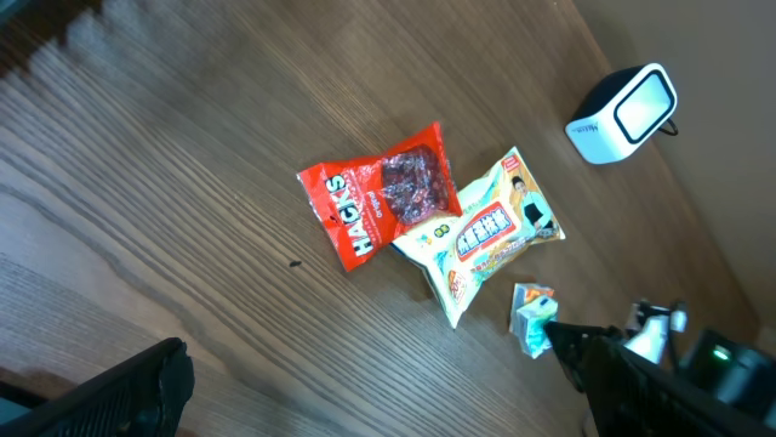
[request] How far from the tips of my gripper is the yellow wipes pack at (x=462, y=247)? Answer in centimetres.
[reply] 39.0 cm
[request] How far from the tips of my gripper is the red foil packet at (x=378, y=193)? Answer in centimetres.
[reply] 32.1 cm
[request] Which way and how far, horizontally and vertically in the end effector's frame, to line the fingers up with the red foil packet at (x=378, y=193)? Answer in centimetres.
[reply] left 1.1 cm, down 8.4 cm
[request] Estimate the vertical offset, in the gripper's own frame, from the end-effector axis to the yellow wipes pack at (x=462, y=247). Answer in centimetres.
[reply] down 16.7 cm
